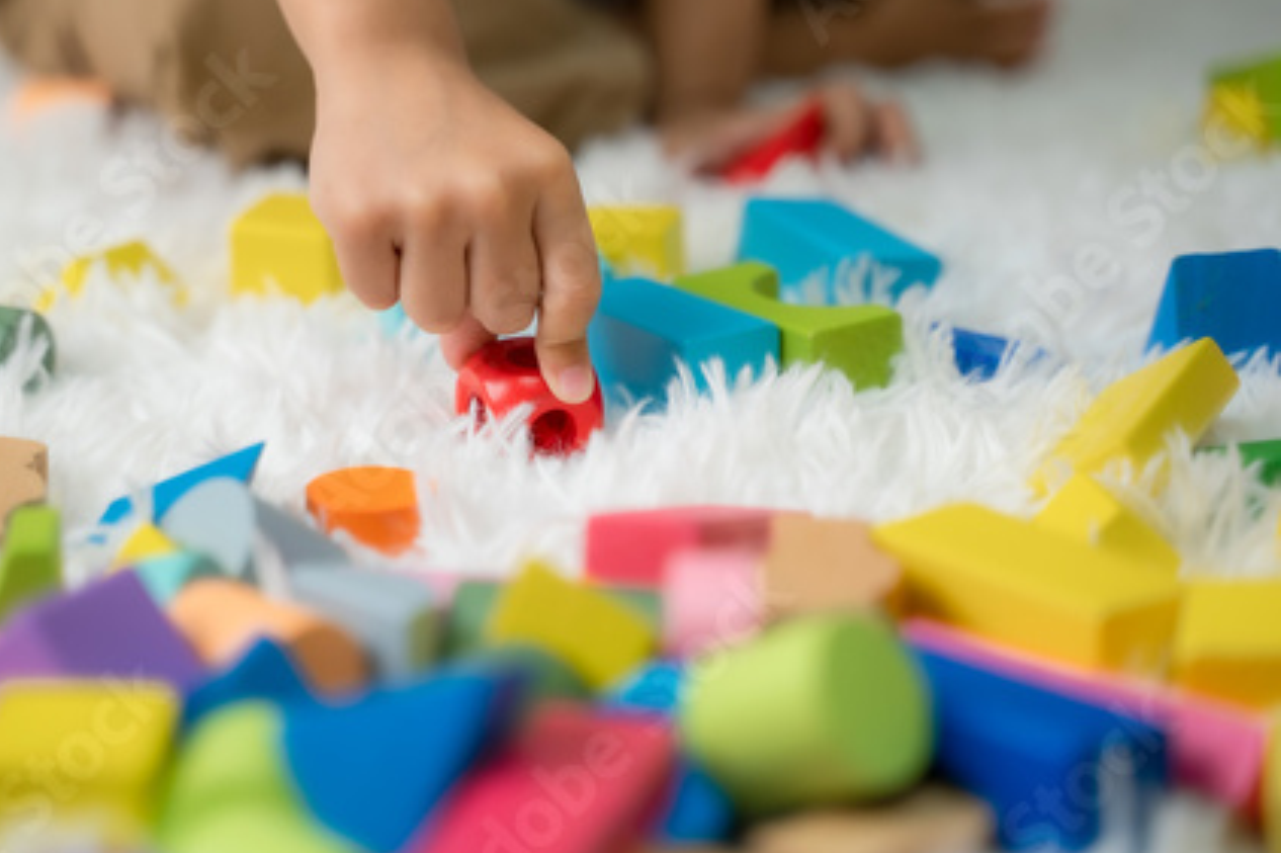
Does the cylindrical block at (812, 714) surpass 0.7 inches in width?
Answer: Yep.
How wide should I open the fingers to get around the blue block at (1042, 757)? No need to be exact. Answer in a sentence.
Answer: It measures about 1 inch.
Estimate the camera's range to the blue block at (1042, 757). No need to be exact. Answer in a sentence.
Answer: It's roughly 15 inches from the lens.
